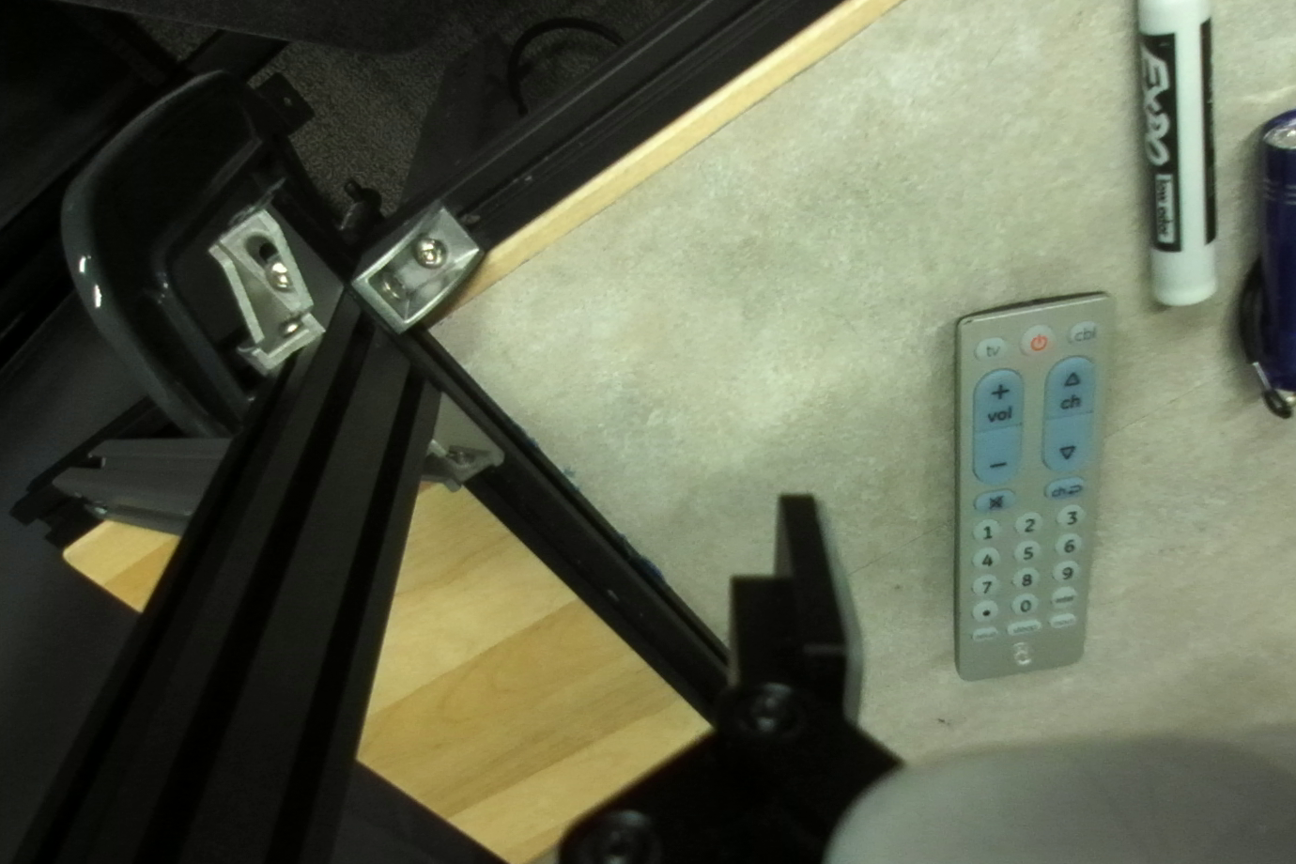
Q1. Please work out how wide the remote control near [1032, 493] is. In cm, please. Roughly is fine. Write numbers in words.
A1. Five centimetres

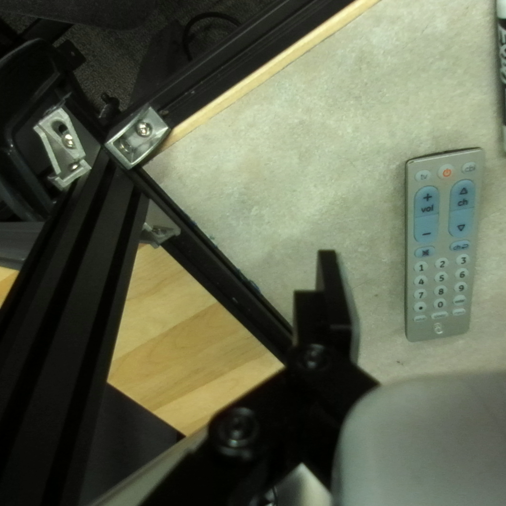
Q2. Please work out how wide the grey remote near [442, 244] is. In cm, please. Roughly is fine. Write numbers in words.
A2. Five centimetres

